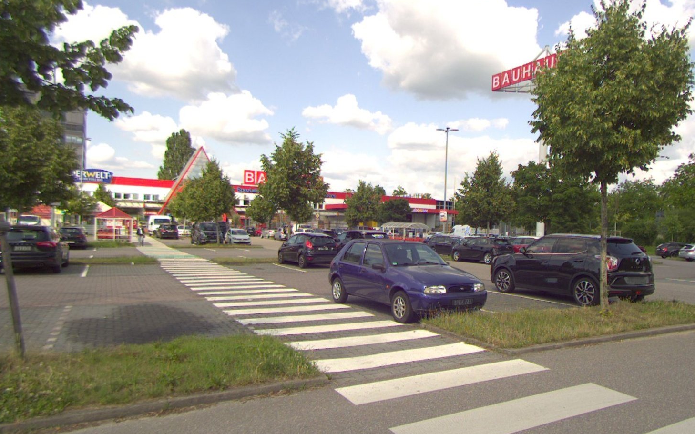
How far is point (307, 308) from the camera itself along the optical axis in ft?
29.0

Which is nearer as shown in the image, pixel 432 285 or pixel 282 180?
pixel 432 285

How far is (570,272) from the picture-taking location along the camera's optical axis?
1052 centimetres

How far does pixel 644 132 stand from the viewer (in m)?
8.07

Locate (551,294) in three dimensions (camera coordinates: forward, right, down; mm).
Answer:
(11462, 5160, 1873)

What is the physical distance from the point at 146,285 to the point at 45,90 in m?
8.02

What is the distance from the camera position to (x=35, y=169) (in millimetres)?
18737

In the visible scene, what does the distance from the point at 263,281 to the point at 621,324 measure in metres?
9.11

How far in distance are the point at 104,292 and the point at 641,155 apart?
10785 millimetres

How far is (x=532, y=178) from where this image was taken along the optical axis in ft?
112

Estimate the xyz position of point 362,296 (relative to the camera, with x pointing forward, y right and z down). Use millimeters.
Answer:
(10392, 342, 1702)

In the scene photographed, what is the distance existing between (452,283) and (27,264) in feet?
52.3

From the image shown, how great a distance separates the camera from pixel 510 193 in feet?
110

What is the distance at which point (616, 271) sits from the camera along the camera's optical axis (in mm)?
10041

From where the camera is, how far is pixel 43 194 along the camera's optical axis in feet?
61.2

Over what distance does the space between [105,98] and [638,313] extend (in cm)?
873

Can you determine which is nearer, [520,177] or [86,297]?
[86,297]

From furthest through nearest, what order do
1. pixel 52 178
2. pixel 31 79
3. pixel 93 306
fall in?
pixel 52 178 > pixel 93 306 > pixel 31 79

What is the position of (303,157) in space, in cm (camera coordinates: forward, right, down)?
(2342, -210, -277)

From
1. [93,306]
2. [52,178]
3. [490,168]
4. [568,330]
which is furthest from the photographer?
[490,168]

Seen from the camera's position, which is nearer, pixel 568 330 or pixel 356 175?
pixel 568 330

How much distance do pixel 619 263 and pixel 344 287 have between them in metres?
6.07

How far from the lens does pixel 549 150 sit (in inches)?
303
